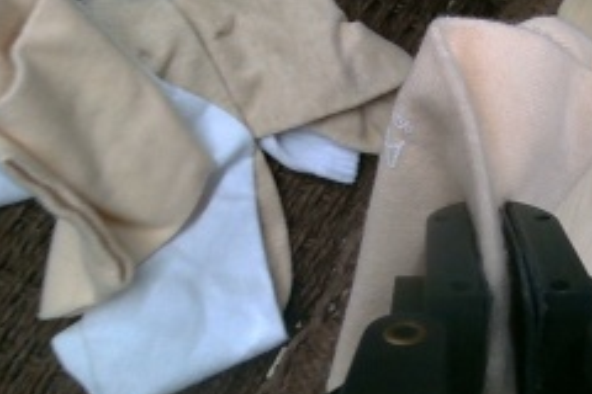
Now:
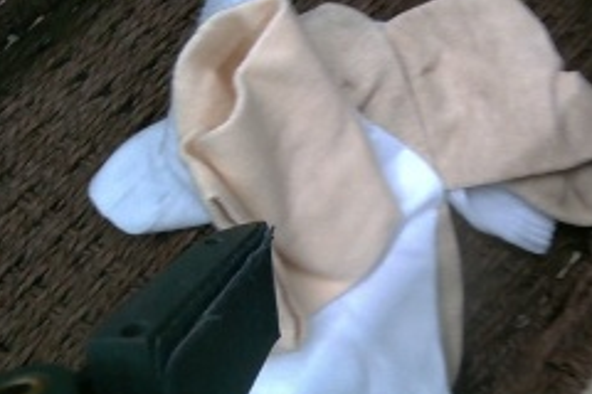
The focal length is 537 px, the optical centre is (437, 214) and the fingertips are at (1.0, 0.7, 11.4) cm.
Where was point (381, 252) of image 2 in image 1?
[200, 198]
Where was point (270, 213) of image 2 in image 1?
[77, 172]
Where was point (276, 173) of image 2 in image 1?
[77, 136]
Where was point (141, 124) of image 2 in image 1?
out of view
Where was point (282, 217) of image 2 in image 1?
[92, 176]
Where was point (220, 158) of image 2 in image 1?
[11, 126]
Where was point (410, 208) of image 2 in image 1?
[223, 157]
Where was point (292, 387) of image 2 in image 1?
[135, 325]
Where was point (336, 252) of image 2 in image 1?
[154, 202]
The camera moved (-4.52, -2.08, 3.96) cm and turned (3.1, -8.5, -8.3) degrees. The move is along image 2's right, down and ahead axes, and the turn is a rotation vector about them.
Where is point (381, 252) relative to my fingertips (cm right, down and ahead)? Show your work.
In image 1: (200, 198)
Lens distortion: small
With the camera's turn undone = (200, 198) rotated by (-3.1, 8.5, 8.3) degrees = (292, 200)
Parallax in x = 292 - 381 = -89 px
Pixels from centre = 292 - 437 = -145 px
Depth = (focal length * move right - pixels from centre * move ahead) / parallax = (537 * (-4.52) - (-145) * 3.96) / (-89) = (-2427.24 - (-574.2)) / (-89) = -1853.04 / (-89) = 20.8 cm
Right of the camera = (x - centre x) * depth / focal length = (381 - 437) * 20.8 / 537 = -2.2 cm
Down from the camera = (y - centre y) * depth / focal length = (252 - 214) * 20.8 / 537 = 1.5 cm
From the fingertips = (right, down, depth) - fingertips = (-2.2, 1.5, 20.8) - (1.0, 0.7, 11.4) = (-3.2, 0.8, 9.4) cm
Would closing now pinch that exact spot? no
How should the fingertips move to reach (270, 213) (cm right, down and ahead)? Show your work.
In image 1: (77, 172)
Lens distortion: small
With the camera's turn undone = (77, 172) rotated by (-3.1, 8.5, 8.3) degrees = (191, 162)
Parallax in x = 191 - 270 = -79 px
Pixels from centre = 191 - 437 = -246 px
Depth = (focal length * move right - pixels from centre * move ahead) / parallax = (537 * (-4.52) - (-246) * 3.96) / (-79) = (-2427.24 - (-974.16)) / (-79) = -1453.08 / (-79) = 18.4 cm
Right of the camera = (x - centre x) * depth / focal length = (270 - 437) * 18.4 / 537 = -5.7 cm
Down from the camera = (y - centre y) * depth / focal length = (213 - 214) * 18.4 / 537 = 0.0 cm
From the fingertips = (right, down, depth) - fingertips = (-5.7, 0.0, 18.4) - (1.0, 0.7, 11.4) = (-6.7, -0.7, 7.0) cm
Would closing now pinch that exact spot? no
